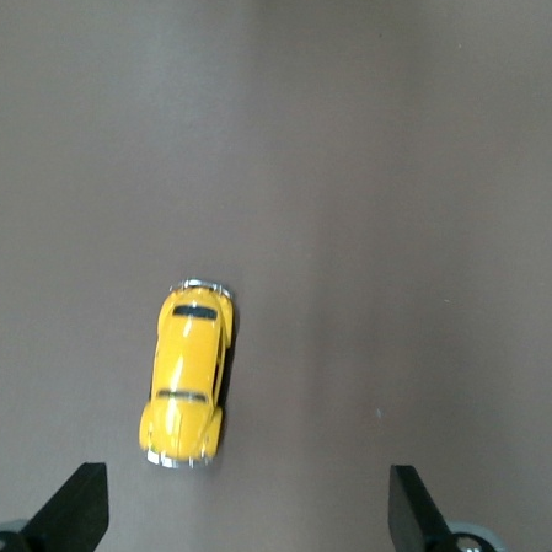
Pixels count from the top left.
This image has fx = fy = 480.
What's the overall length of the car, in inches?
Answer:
4.6
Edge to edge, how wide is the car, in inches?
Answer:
1.7
